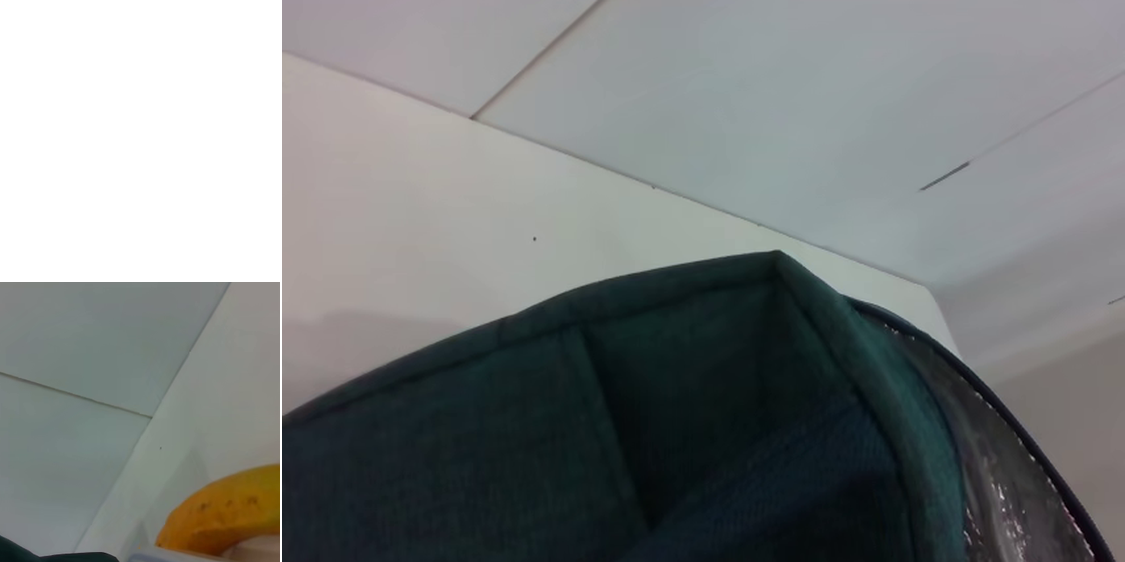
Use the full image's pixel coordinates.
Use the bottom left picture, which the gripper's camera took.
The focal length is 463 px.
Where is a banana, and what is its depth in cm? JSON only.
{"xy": [246, 508], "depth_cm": 24.9}
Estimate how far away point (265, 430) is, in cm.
30.7
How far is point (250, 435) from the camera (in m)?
0.325
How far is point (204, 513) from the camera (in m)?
0.283
